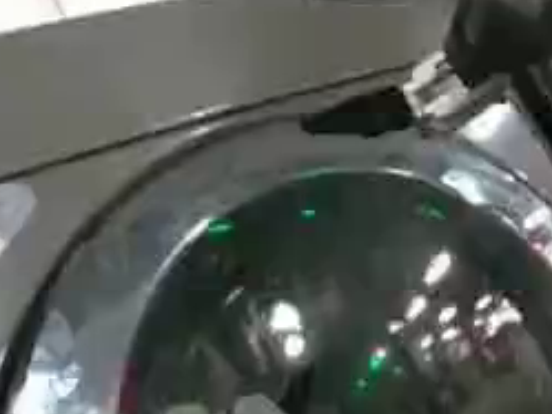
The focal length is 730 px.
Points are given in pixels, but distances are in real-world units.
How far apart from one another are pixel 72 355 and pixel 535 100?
566 mm

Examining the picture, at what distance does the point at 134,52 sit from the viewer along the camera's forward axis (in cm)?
69.4

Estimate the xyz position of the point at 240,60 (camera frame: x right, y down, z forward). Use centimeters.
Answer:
(-3.1, -14.3, 73.1)

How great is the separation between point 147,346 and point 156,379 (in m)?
0.03

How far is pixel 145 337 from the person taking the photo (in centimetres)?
55.6

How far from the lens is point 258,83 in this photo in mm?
725

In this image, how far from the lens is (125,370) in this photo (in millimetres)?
544

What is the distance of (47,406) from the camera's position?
0.54m

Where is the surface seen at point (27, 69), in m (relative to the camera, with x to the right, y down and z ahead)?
(-0.200, -0.114, 0.655)

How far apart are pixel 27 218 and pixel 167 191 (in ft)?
0.34

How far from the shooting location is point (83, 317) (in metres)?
0.56

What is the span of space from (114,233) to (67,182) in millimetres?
63

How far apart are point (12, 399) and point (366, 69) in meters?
0.46

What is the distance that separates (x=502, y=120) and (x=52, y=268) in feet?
1.56

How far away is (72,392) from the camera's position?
0.54 meters

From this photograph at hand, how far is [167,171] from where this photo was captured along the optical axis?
0.63m

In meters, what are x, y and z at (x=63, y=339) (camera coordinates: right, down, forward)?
(-0.145, 0.094, 0.554)

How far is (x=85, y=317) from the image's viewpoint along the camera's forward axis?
560 mm
